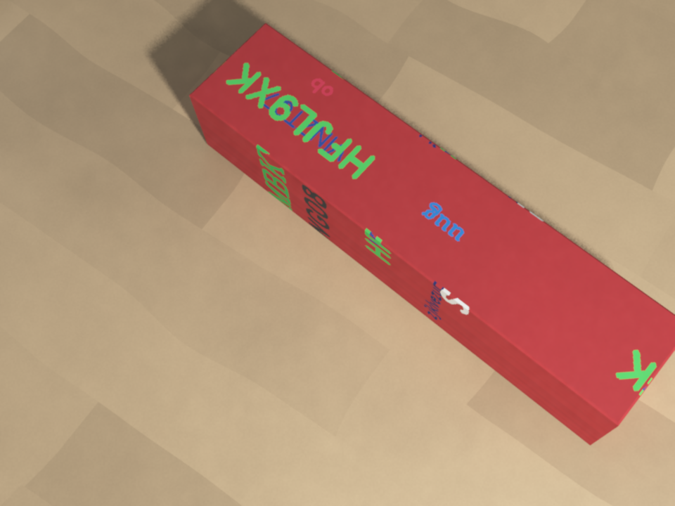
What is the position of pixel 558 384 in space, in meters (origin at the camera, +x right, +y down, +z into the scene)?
(0.070, 0.042, 0.267)

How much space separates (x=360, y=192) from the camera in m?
0.290

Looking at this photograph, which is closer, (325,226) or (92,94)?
(325,226)

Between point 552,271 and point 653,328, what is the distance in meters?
0.036

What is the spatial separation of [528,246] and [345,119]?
0.257 ft

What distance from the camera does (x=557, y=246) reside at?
0.280 meters

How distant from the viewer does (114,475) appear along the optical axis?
29.5 cm

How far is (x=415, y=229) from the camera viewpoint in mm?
284

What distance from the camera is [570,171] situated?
1.090 ft

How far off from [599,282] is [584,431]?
0.052m

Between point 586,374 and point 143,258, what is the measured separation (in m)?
0.168

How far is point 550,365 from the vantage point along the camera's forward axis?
26.5 centimetres

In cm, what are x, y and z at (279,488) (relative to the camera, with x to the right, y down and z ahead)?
(-2.0, 8.1, 29.1)

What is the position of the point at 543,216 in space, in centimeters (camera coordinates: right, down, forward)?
(7.9, -1.4, 32.5)

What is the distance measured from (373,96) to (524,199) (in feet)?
0.247

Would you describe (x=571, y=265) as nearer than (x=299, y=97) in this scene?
Yes

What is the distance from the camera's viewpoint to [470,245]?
281 mm

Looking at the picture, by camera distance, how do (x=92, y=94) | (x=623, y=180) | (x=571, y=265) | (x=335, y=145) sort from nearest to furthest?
1. (x=571, y=265)
2. (x=335, y=145)
3. (x=623, y=180)
4. (x=92, y=94)

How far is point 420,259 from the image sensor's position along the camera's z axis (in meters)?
0.280

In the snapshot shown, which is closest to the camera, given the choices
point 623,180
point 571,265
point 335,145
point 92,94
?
point 571,265

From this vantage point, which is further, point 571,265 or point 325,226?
point 325,226

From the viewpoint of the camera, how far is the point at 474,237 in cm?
28.2
